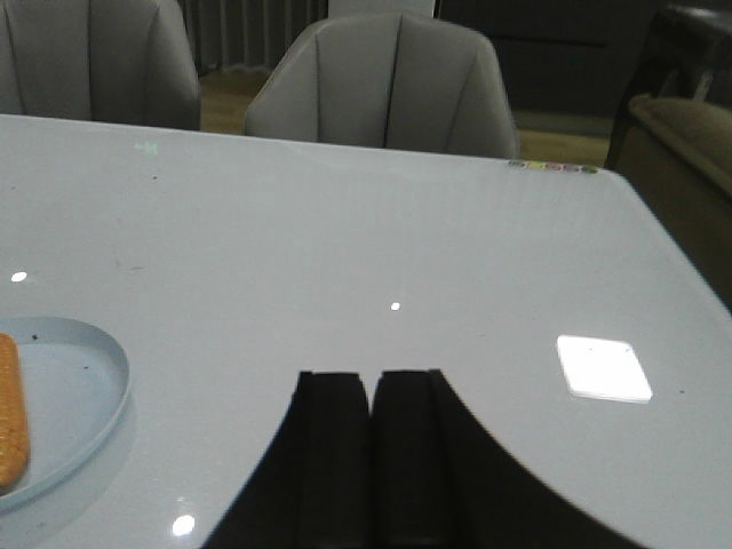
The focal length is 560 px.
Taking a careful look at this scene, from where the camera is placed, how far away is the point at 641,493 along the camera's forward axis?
15.22 inches

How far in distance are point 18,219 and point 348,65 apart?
0.606m

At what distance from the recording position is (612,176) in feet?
2.857

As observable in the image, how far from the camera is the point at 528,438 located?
1.378 ft

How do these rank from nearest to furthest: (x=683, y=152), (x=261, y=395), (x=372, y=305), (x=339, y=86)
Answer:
(x=261, y=395) < (x=372, y=305) < (x=339, y=86) < (x=683, y=152)

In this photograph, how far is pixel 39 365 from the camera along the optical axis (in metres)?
0.445

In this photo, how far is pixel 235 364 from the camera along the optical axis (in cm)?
46.3

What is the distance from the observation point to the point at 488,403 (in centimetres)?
44.7

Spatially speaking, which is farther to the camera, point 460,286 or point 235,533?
point 460,286

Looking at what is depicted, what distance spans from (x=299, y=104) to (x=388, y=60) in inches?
7.19

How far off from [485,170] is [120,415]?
0.621m

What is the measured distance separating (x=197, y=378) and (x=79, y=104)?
942 mm

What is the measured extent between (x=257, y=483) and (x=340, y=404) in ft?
0.082

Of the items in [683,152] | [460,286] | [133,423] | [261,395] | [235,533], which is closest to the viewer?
[235,533]

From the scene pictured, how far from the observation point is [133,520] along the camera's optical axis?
13.49 inches

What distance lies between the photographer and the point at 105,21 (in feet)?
3.667

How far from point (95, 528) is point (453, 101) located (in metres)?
0.843

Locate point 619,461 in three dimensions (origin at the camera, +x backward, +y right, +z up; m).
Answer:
(-0.409, 0.185, -0.144)

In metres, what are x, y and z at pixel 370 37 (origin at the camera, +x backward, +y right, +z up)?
(-1.017, 0.014, 0.402)

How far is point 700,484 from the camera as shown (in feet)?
1.303

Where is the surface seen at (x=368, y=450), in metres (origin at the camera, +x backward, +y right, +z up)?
(-0.090, 0.001, -0.030)

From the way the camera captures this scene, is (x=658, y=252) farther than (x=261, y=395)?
Yes

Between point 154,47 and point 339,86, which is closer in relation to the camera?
point 339,86
